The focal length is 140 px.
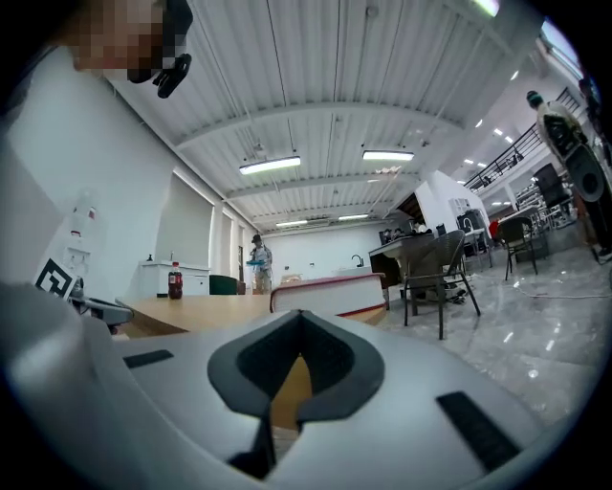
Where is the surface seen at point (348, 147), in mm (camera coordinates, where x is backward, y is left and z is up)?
(-2639, -923, 1949)

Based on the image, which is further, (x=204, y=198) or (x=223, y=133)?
(x=204, y=198)

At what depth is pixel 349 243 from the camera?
5.190 m

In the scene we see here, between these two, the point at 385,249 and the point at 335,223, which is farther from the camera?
the point at 335,223

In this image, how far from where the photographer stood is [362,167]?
3.289 metres

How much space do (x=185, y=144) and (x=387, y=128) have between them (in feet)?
11.971

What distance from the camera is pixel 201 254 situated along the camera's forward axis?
2.898m

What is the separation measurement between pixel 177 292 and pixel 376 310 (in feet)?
2.348

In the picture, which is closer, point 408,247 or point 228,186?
point 408,247

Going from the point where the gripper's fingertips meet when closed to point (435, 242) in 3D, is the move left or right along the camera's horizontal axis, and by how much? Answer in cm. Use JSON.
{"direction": "right", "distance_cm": 119.7}

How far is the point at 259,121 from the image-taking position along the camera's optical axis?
1.730 m

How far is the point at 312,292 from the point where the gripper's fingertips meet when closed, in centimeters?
8.4

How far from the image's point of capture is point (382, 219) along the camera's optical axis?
5330 millimetres

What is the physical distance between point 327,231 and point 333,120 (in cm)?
374.9

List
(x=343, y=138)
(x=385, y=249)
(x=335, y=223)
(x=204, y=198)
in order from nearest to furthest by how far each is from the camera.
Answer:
1. (x=385, y=249)
2. (x=343, y=138)
3. (x=204, y=198)
4. (x=335, y=223)

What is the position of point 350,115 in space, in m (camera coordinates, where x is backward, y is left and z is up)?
(-1.912, -0.776, 2.117)

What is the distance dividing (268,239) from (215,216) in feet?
7.415

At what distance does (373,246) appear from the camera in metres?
5.102

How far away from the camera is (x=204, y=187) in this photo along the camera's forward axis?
2.956 metres

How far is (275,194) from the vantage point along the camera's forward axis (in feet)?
13.462

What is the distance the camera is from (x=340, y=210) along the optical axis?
16.992 feet

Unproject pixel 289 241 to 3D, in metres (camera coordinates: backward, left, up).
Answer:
(-5.338, 0.554, -0.003)

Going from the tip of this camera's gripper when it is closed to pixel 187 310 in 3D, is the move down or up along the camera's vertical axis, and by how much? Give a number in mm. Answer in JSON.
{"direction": "down", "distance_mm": 119}

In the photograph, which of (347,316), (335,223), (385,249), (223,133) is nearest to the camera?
(347,316)

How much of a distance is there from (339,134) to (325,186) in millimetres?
1706

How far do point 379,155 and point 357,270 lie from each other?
2271mm

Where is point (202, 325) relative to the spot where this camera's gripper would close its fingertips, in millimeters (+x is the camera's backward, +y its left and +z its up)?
(-70, 149, -77)
